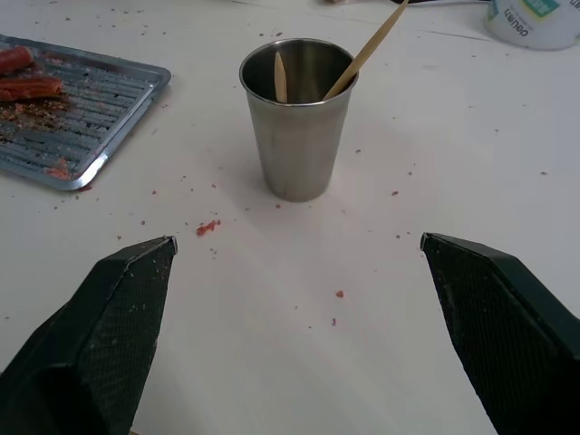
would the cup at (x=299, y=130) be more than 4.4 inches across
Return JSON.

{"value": false}

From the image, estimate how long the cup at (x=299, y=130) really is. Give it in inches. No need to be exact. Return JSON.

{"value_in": 4}

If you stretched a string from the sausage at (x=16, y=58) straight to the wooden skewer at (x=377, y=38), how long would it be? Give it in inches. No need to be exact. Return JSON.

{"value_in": 14}

